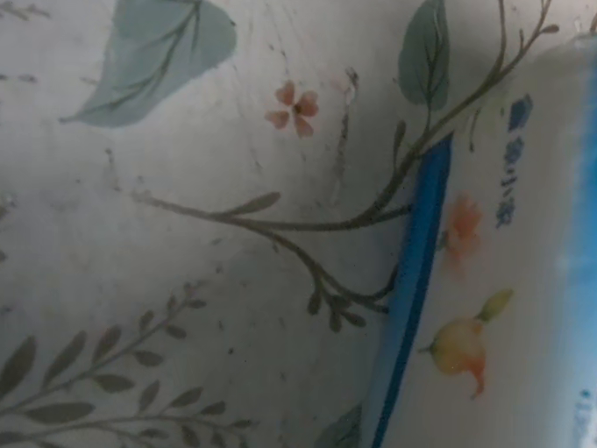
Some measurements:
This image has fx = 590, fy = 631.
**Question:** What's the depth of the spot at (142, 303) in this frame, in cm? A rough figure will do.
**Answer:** 11 cm

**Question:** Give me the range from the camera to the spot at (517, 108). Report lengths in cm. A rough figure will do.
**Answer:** 10 cm

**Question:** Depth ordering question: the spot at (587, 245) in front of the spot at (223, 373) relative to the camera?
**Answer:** yes

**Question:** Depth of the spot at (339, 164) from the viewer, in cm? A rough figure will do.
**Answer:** 13 cm

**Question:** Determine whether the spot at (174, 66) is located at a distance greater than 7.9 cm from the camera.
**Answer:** yes

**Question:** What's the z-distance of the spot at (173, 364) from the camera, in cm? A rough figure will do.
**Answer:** 11 cm

